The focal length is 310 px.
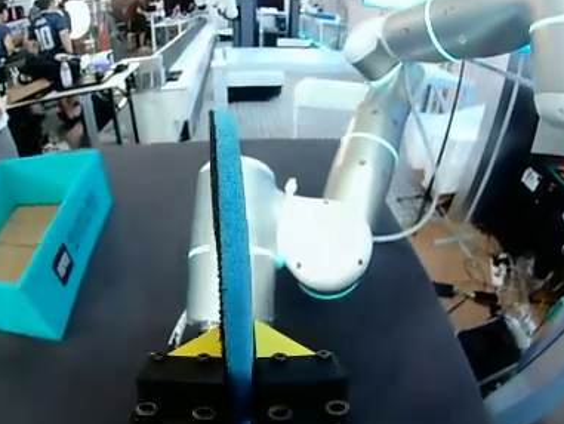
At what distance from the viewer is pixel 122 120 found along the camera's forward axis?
2.11m

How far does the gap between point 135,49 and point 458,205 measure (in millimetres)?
5693

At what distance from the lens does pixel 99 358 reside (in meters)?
0.37

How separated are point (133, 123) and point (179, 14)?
423.7 centimetres

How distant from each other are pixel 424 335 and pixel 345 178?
289mm

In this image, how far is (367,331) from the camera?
1.505 ft

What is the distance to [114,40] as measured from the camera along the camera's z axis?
14.459ft

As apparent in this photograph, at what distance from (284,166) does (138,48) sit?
5669 millimetres

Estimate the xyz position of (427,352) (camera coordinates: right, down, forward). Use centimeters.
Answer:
(23.7, 22.1, 42.7)

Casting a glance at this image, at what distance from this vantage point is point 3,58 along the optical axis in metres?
1.81

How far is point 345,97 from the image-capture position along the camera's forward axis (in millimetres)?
1461

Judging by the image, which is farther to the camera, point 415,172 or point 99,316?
point 415,172

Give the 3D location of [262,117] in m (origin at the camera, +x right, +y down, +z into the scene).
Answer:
(-0.187, -0.970, 3.137)

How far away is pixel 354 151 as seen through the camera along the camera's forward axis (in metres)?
0.45

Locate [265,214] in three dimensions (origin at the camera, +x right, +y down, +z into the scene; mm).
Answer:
(-17, 2, 336)

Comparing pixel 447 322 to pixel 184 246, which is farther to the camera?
pixel 184 246

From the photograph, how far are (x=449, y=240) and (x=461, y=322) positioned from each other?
0.60m

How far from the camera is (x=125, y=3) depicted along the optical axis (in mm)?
4374

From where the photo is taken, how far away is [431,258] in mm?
1643

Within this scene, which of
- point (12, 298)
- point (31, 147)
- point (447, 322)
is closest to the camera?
point (12, 298)

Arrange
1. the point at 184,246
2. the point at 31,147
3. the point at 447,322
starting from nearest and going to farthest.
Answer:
the point at 447,322, the point at 184,246, the point at 31,147

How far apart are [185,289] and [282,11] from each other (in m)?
6.72
